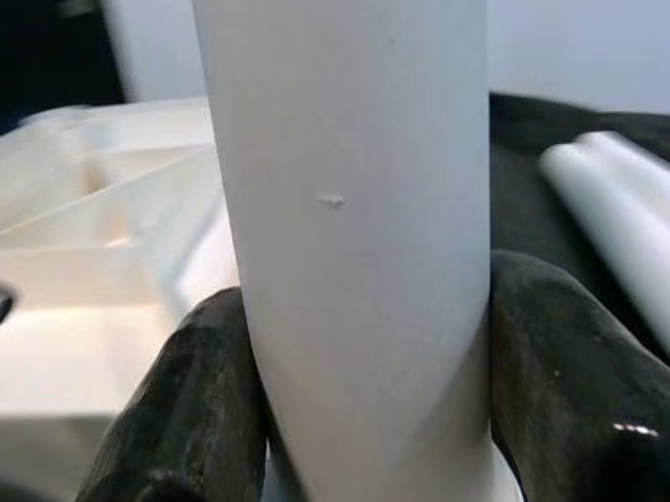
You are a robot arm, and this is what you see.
The distance between the lens and the spot at (555, 361) is 2.6 in.
The distance between the lens and the spot at (264, 161) is 2.5 in.
The distance between the lens and the spot at (325, 241) is 2.6 in.
The distance between the lens and the spot at (337, 241) is 2.6 in.
The distance between the lens and the spot at (499, 284) is 3.1 in.
The distance between the lens and the spot at (411, 274) is 2.6 in.
Measured point to point, the spot at (555, 361) and the spot at (499, 284) are 0.6 in apart.
The camera sees the spot at (275, 303) at a depth of 2.8 in.
